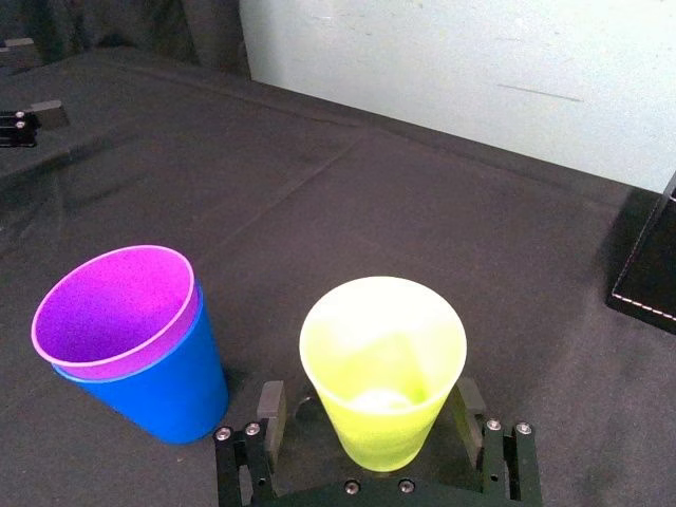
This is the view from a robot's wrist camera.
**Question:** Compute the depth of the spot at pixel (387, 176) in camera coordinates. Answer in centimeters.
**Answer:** ~38.6 centimeters

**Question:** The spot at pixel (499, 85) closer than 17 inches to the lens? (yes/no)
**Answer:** No

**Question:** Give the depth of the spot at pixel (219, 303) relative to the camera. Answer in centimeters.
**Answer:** ~28.8 centimeters

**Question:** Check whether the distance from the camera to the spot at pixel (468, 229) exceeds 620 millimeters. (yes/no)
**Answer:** No

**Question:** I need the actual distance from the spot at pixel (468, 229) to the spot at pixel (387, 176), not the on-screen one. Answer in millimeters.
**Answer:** ~98 millimeters

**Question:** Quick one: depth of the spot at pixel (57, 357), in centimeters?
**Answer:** ~16.1 centimeters

